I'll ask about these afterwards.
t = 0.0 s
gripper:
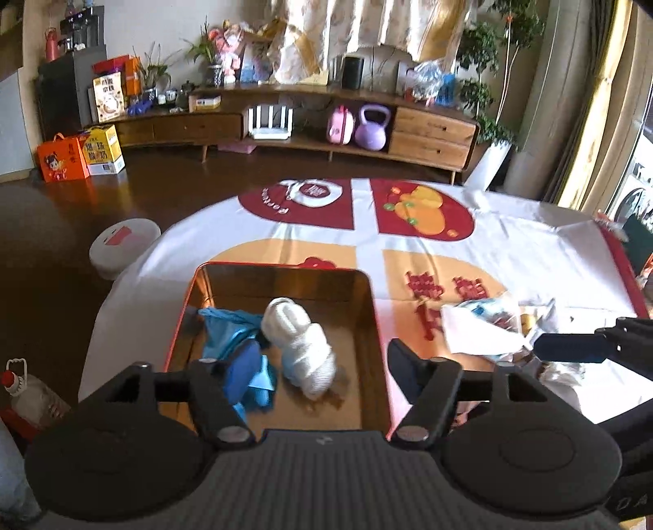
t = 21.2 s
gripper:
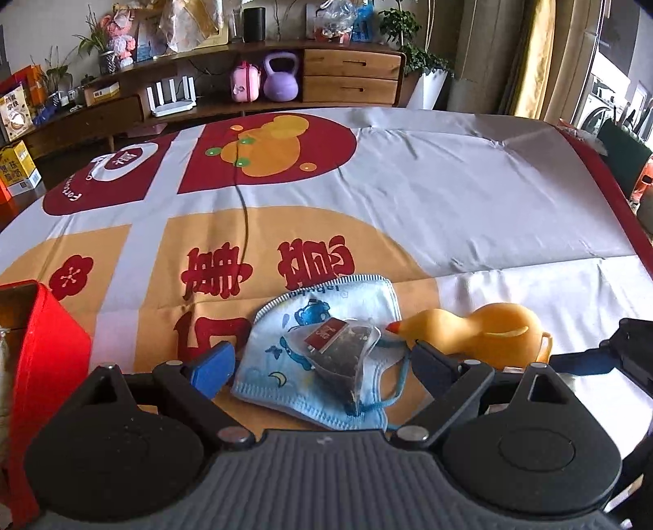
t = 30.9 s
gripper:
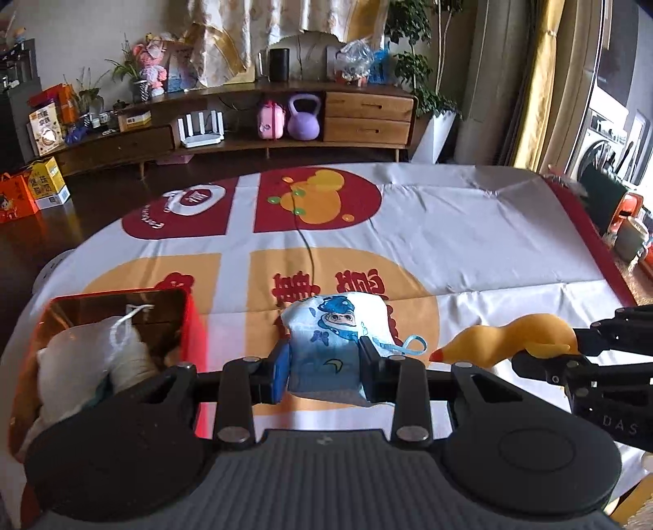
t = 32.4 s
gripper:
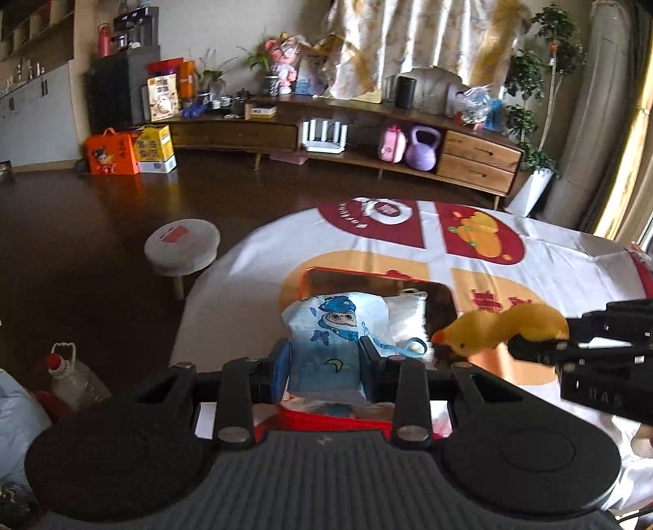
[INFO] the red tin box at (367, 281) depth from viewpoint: 36.7 centimeters
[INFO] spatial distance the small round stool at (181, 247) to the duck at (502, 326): 98.3 centimeters
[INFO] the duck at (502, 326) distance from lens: 17.4 centimeters
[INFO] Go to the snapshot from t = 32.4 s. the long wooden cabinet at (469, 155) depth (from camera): 154.6 centimeters
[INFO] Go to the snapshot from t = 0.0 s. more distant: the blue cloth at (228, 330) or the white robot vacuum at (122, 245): The white robot vacuum
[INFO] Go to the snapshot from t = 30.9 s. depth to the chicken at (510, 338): 15.7 centimeters
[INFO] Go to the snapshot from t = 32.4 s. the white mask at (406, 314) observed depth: 28.7 centimeters
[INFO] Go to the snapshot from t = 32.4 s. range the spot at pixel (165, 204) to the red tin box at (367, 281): 153.0 centimeters
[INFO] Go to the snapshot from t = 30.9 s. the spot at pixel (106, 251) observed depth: 38.5 centimeters
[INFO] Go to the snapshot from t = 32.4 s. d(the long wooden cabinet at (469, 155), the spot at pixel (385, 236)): 139.0 centimeters
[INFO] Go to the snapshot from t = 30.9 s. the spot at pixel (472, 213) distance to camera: 50.4 centimeters
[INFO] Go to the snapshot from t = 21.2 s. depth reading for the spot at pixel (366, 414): 15.3 centimeters
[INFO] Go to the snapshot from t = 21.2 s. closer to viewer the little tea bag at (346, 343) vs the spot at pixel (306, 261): The little tea bag at (346, 343)
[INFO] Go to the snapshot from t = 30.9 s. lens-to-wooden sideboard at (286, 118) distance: 155.5 centimeters
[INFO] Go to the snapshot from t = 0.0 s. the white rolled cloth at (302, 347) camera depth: 25.3 centimeters
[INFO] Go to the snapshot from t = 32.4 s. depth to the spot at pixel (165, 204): 151.6 centimeters
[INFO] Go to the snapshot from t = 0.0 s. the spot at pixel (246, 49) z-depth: 147.5 centimeters
